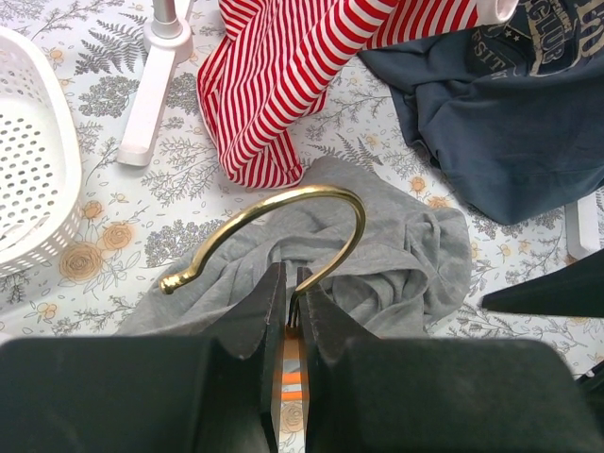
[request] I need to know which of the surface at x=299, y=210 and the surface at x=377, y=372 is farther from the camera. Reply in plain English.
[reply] The surface at x=299, y=210.
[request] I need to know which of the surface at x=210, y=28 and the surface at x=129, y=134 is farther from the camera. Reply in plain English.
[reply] The surface at x=210, y=28.
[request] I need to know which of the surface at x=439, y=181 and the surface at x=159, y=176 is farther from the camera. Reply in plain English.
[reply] The surface at x=439, y=181.
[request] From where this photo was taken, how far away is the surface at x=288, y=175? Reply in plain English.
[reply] Depth: 42 cm.
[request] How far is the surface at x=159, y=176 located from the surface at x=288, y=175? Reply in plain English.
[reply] ~14 cm
